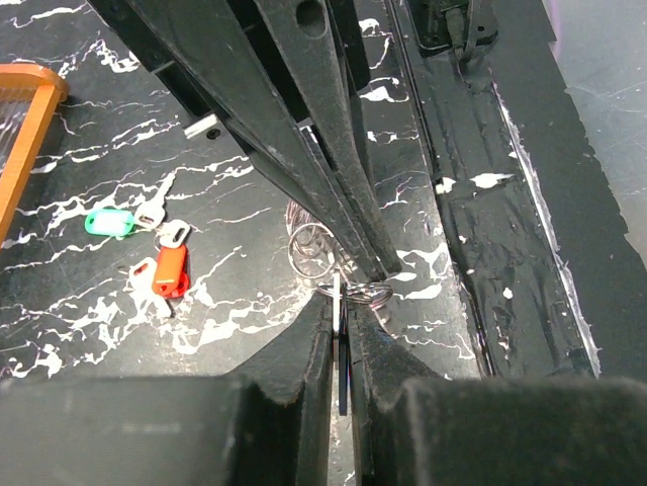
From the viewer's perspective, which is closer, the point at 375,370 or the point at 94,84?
the point at 375,370

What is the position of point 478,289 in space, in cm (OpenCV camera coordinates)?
(11.2, 3.3, 30.8)

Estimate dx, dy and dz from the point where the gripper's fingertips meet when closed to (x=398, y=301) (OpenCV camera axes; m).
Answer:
(0.049, 0.023, 0.165)

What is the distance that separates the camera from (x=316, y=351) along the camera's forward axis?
0.091 meters

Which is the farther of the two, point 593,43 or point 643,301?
point 593,43

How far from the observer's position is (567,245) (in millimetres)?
304

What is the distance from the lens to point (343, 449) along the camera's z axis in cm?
28.7

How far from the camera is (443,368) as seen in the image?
0.961 ft

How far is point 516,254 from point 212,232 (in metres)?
0.235

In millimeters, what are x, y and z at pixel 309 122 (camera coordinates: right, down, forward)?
(-4, -39, 142)

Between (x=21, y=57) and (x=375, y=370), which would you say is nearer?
(x=375, y=370)

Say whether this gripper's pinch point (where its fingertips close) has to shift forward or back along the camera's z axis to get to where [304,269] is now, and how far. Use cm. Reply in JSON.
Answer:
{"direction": "forward", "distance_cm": 18.2}

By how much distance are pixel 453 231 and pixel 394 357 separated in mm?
257

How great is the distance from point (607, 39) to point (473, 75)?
0.381 feet

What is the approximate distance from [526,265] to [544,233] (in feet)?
0.094

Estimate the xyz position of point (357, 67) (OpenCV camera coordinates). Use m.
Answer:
(0.013, -0.068, 0.169)

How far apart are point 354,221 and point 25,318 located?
34.4cm

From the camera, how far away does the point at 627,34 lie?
13.97 inches

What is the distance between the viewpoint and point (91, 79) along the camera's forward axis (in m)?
0.444

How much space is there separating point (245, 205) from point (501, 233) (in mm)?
203

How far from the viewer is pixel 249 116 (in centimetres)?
12.3

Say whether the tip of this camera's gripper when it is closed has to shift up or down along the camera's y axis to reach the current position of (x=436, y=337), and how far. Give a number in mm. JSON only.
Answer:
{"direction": "down", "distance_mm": 47}

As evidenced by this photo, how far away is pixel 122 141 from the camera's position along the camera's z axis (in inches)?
16.11

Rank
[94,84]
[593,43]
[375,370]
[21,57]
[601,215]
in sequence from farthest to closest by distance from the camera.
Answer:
1. [21,57]
2. [94,84]
3. [593,43]
4. [601,215]
5. [375,370]

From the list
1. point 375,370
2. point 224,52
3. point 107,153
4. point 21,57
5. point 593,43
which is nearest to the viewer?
point 375,370

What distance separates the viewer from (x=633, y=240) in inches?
11.69

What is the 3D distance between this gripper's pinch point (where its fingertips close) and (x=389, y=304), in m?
0.172
